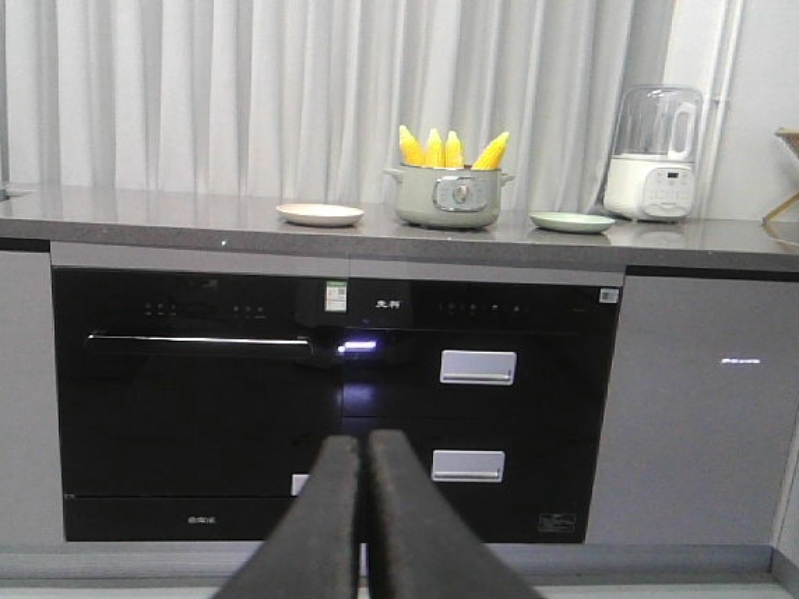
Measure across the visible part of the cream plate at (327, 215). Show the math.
Real size ≈ 17.9 cm
Endpoints: (278, 215), (362, 215)
Apparent size = 362 - 278 = 84 px
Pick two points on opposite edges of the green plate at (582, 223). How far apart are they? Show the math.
Real size ≈ 17.7 cm
Endpoints: (534, 223), (613, 223)
Apparent size = 613 - 534 = 79 px
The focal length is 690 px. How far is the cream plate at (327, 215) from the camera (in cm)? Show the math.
Distance from the camera = focal length * real size / apparent size = 690 * 17.9 / 84 = 147.0 cm
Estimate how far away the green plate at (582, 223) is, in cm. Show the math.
Distance from the camera = focal length * real size / apparent size = 690 * 17.7 / 79 = 154.6 cm
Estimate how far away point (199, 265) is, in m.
1.38
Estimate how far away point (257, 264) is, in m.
1.39
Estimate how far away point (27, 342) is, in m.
1.38
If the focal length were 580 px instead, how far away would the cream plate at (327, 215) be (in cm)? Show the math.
Distance from the camera = focal length * real size / apparent size = 580 * 17.9 / 84 = 123.6 cm
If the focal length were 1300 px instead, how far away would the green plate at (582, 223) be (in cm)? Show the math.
Distance from the camera = focal length * real size / apparent size = 1300 * 17.7 / 79 = 291.3 cm
